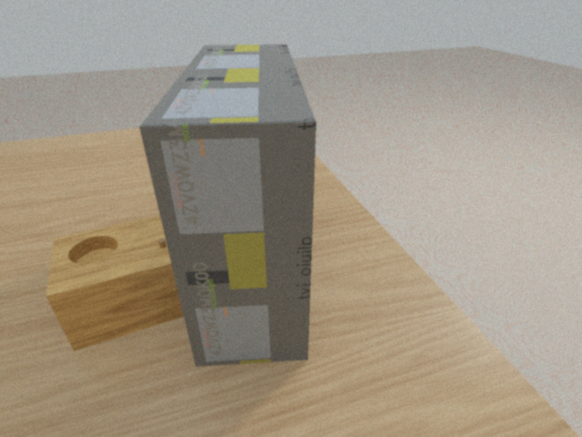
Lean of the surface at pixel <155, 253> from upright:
90 degrees
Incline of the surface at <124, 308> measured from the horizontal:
90 degrees
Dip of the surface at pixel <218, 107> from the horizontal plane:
0 degrees
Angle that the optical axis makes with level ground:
33 degrees
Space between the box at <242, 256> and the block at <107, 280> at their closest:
0.2 in
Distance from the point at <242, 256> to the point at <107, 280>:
4.8 in
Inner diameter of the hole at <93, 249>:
1.5 in
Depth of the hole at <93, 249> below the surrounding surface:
0.6 in
